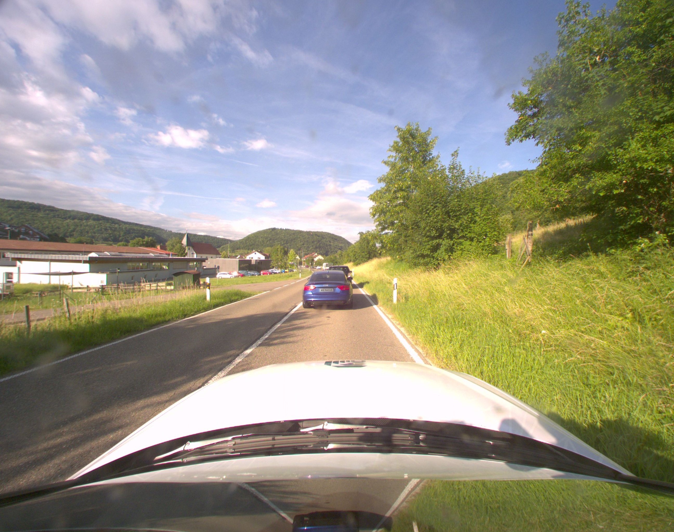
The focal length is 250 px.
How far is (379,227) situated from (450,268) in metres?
15.1

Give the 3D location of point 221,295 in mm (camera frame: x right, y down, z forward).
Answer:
(-5358, 1383, 11271)

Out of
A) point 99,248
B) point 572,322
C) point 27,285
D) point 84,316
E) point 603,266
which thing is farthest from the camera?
point 99,248

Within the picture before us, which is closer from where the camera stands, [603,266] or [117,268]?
[603,266]

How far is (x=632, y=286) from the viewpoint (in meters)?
4.54

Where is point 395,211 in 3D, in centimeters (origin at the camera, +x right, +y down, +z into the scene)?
(486, -476, 2296)

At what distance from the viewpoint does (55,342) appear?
460cm

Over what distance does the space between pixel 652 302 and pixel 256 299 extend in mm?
11904

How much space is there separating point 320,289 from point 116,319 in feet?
17.8

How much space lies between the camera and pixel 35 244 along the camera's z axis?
5351 cm

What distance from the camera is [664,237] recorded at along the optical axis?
5.86 m

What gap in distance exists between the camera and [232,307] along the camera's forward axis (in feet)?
30.6

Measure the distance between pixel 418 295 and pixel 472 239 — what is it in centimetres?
968

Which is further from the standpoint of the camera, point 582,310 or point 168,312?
point 168,312

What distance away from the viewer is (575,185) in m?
5.59

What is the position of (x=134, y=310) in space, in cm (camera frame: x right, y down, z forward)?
(-687, 150, 837)

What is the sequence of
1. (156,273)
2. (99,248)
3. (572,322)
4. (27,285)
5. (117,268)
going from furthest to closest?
(99,248) > (156,273) > (117,268) > (27,285) > (572,322)

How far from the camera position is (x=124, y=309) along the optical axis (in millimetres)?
8349

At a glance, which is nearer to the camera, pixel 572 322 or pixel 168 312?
pixel 572 322

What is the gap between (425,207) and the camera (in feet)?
54.8

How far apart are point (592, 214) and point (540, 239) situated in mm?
8526

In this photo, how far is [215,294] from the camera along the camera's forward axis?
11.3m

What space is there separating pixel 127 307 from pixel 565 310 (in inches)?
473
